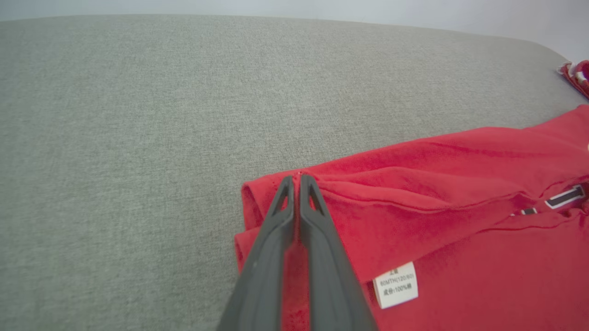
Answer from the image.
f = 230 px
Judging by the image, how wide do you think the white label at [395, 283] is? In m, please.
0.016 m.

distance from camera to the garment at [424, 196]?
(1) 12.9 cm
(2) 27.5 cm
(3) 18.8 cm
1

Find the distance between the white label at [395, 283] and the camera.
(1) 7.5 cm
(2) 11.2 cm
2

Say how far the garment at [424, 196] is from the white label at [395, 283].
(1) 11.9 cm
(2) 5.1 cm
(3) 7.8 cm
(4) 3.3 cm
2

